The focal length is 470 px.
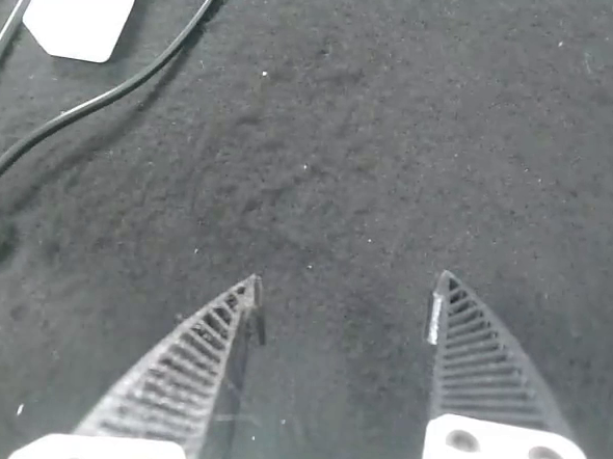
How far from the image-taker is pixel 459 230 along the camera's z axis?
17.3cm

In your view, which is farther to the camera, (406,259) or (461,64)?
(461,64)

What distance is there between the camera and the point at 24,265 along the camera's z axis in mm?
177

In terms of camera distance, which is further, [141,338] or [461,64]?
[461,64]

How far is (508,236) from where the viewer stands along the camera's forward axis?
0.17 metres

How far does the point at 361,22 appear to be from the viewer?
0.20 m

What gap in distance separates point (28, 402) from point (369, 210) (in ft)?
0.45

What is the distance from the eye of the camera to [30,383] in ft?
0.54

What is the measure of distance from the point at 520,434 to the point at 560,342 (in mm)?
96

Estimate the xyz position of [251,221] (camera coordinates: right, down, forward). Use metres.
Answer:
(-0.021, -0.003, 0.177)

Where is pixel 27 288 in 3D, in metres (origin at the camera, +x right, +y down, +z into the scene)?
(-0.102, 0.022, 0.174)

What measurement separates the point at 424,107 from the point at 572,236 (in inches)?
2.88

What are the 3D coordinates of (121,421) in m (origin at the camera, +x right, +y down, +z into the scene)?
(-0.032, 0.033, 0.083)

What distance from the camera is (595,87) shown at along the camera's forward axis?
18.8cm

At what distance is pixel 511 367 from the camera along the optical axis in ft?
0.31

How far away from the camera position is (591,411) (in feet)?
0.50

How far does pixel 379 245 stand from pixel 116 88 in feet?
0.41

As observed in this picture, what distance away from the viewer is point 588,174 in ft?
0.58

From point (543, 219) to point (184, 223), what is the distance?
13.3cm

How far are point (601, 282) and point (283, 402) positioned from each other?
0.383 ft
